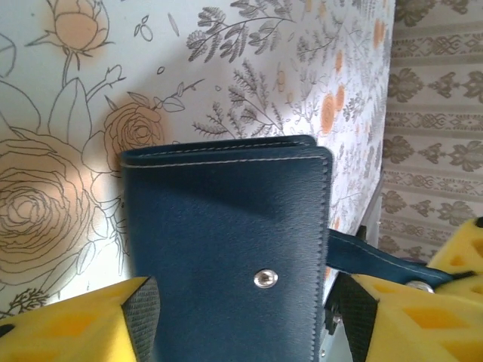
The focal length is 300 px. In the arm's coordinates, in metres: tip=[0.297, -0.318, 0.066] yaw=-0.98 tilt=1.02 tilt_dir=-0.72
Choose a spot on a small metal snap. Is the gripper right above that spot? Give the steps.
Small metal snap: pixel (266, 278)
Where the gripper would land: (184, 265)
Offset right in the picture: about 0.020 m
Offset up in the picture: about -0.009 m
Picture right, in the arm's axes = (cos(yaw), sin(yaw)) = (cos(-0.98), sin(-0.98)) = (0.557, -0.830)
Picture up, in the arm's axes = (-sin(yaw), cos(yaw)) = (0.830, 0.557)
Move = offset right * picture right + offset up * picture up = 0.020 * (0.557, -0.830) + (-0.009) * (0.830, 0.557) = (0.004, -0.022) m
Target = tip + move = (0.297, -0.318) + (0.004, -0.022) = (0.301, -0.340) m
Length of the move = sqrt(0.004^2 + (-0.022)^2) = 0.022 m
Lined up (within 0.02 m)? 0.022 >= 0.02, so no
